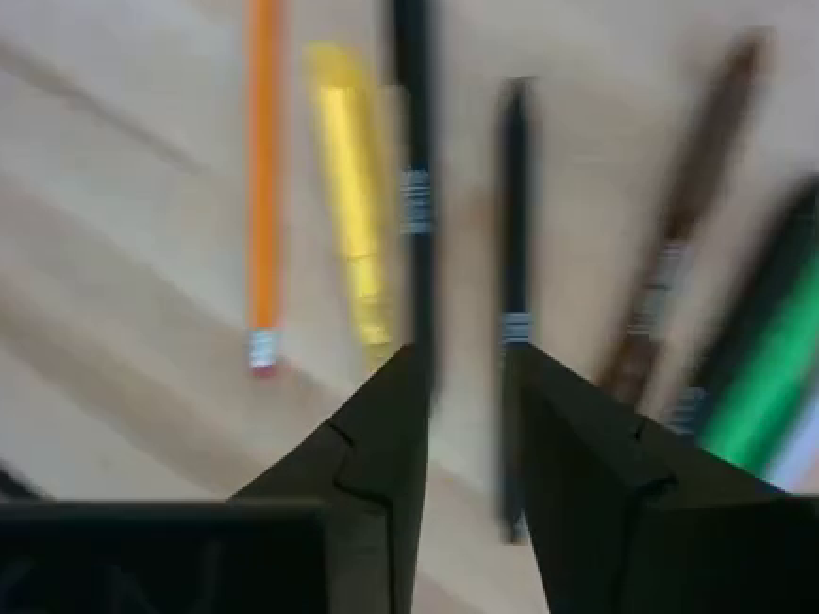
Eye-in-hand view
Operator: On which side should I place a label so it stays clear of the orange pencil located at 263,142, left or right?
Robot: right
Operator: In an upside-down mirrored copy of this picture, flipped only top to bottom, which half holds the orange pencil located at 263,142: right or left?
Robot: left
